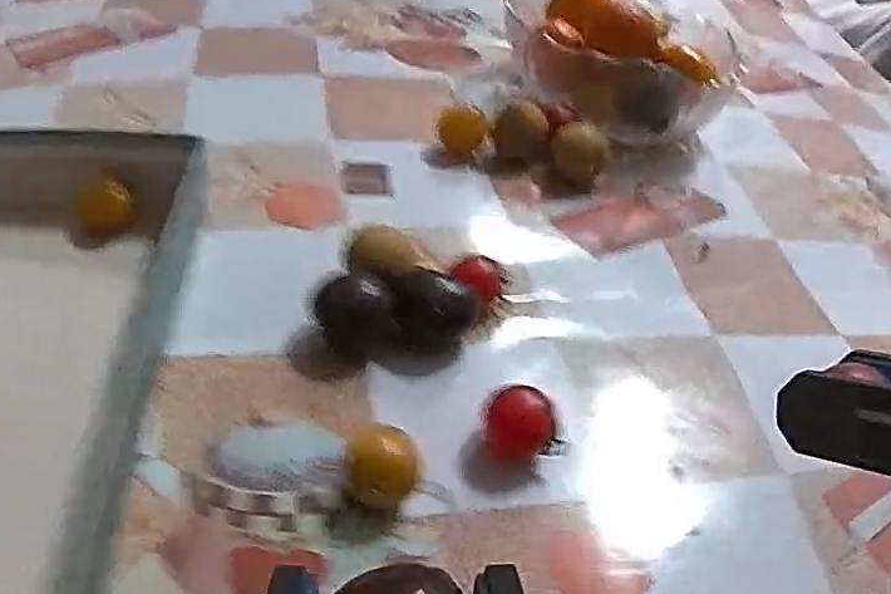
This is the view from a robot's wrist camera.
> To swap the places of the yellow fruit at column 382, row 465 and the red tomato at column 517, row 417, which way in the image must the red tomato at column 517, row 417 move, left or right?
left
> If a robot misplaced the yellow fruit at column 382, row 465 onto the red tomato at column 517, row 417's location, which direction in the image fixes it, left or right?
left
